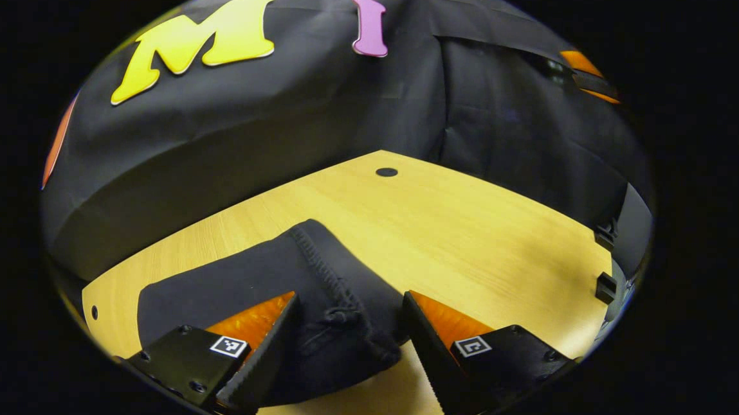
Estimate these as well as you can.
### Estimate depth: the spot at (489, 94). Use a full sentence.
From the look of it, the spot at (489, 94) is 51.3 cm from the camera.

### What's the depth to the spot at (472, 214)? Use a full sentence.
The distance between the lens and the spot at (472, 214) is 30.1 cm.

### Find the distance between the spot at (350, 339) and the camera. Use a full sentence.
The spot at (350, 339) has a depth from the camera of 13.0 cm.

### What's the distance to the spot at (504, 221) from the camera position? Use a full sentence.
The estimated depth of the spot at (504, 221) from the camera is 28.1 cm.

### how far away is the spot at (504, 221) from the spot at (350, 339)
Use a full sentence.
In the real scene, the spot at (350, 339) and the spot at (504, 221) are separated by 29.3 cm, point to point.

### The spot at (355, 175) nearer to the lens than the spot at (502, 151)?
Yep.

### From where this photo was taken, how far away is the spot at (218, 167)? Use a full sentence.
From the lens, the spot at (218, 167) is about 31.4 cm away.

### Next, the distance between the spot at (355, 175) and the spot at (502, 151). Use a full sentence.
The vector from the spot at (355, 175) to the spot at (502, 151) has a length of 63.0 cm.

